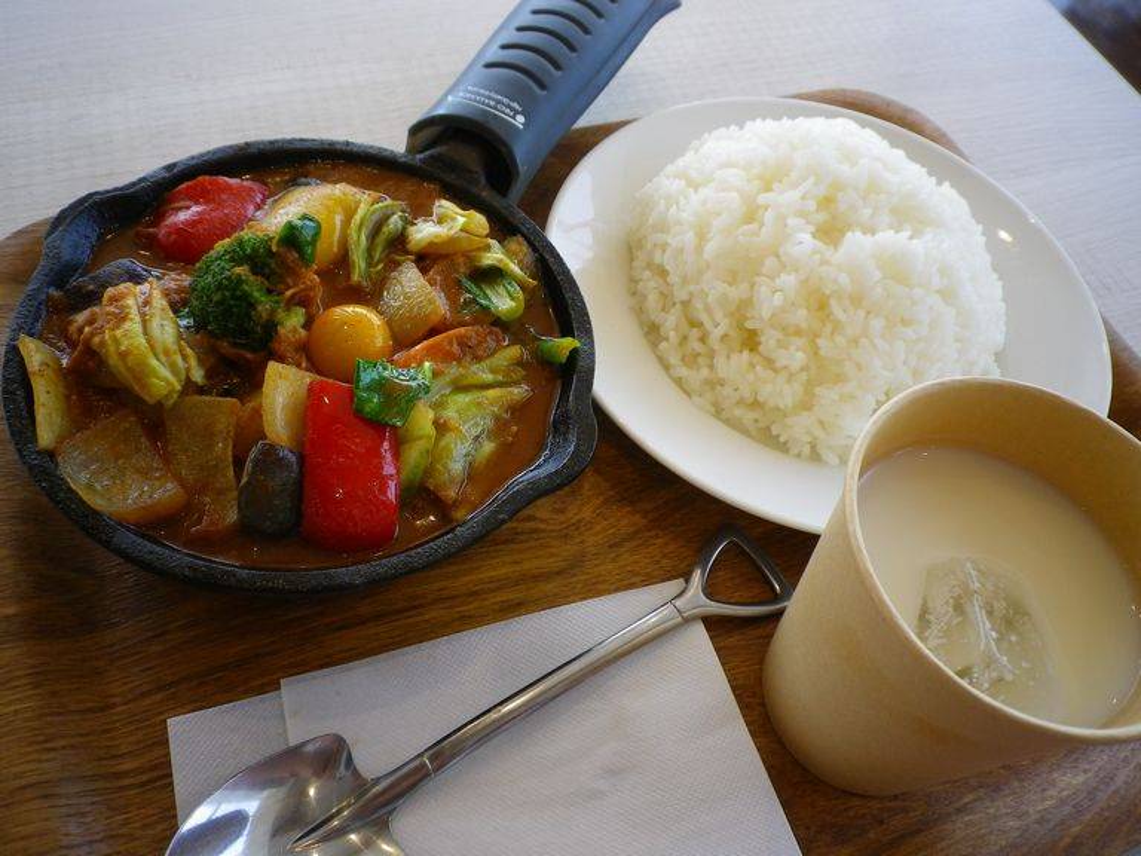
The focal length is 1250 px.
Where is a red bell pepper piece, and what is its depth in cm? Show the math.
Pixel: (346, 473)
Edges: (332, 381), (360, 549)
Span in pixels = sqrt((360 - 332)^2 + (549 - 381)^2) = 170 px
Real span: about 4.3 cm
Distance from the camera = focal length * real span / span in pixels = 1250 * 4.3 / 170 = 31.6 cm
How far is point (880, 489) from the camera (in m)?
0.311
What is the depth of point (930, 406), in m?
0.304
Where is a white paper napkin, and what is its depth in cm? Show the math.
Pixel: (548, 761)
Edges: (174, 721), (758, 757)
Span in pixels = sqrt((758 - 174)^2 + (757 - 721)^2) = 585 px
Real span: about 15.0 cm
Distance from the camera = focal length * real span / span in pixels = 1250 * 15.0 / 585 = 32.1 cm
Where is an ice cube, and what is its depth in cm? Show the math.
Pixel: (987, 635)
Edges: (932, 565), (1052, 715)
Span in pixels = sqrt((1052 - 932)^2 + (715 - 565)^2) = 192 px
Real span: about 4.6 cm
Distance from the camera = focal length * real span / span in pixels = 1250 * 4.6 / 192 = 29.9 cm
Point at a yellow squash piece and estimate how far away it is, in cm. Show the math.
Pixel: (205, 458)
Edges: (196, 396), (216, 534)
Span in pixels = sqrt((216 - 196)^2 + (534 - 396)^2) = 139 px
Real span: about 3.6 cm
Distance from the camera = focal length * real span / span in pixels = 1250 * 3.6 / 139 = 32.4 cm
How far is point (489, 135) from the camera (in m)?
0.396
